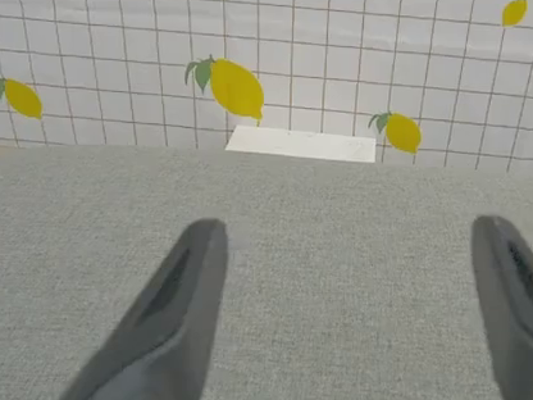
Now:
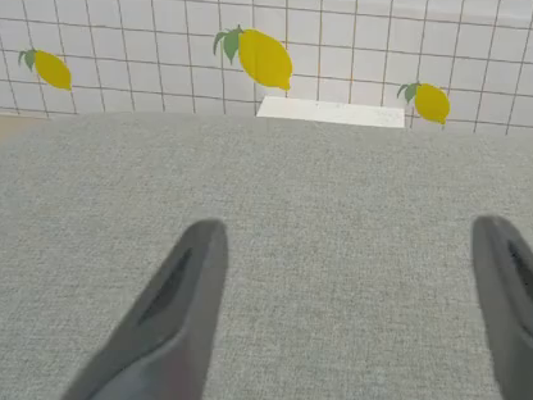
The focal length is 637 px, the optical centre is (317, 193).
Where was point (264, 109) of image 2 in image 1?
[234, 139]
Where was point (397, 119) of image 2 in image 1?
[369, 149]
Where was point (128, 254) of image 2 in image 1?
[73, 293]
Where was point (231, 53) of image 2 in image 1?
[203, 82]
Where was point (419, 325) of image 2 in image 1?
[364, 367]
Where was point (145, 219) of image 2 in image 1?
[93, 257]
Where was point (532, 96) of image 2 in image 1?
[501, 127]
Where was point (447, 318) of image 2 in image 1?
[393, 360]
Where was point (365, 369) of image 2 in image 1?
out of view
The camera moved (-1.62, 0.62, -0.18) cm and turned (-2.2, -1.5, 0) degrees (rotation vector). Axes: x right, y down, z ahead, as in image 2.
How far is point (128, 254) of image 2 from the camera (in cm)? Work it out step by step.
Match in image 1: (73, 293)
Lens distortion: small
With the camera's turn undone = (73, 293) rotated by (2.2, 1.5, 0) degrees = (93, 267)
Shift in x = 93 - 128 = -35 px
Pixels from centre = 93 - 317 = -224 px
Depth = (focal length * move right - pixels from centre * move ahead) / shift = (637 * (-1.62) - (-224) * (-0.18)) / (-35) = (-1031.94 - 40.32) / (-35) = -1072.26 / (-35) = 30.6 cm
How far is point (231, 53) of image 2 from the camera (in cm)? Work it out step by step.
Match in image 1: (203, 82)
Lens distortion: small
With the camera's turn undone = (203, 82) rotated by (2.2, 1.5, 0) degrees = (219, 57)
Shift in x = 219 - 231 = -12 px
Pixels from centre = 219 - 317 = -98 px
Depth = (focal length * move right - pixels from centre * move ahead) / shift = (637 * (-1.62) - (-98) * (-0.18)) / (-12) = (-1031.94 - 17.64) / (-12) = -1049.58 / (-12) = 87.5 cm
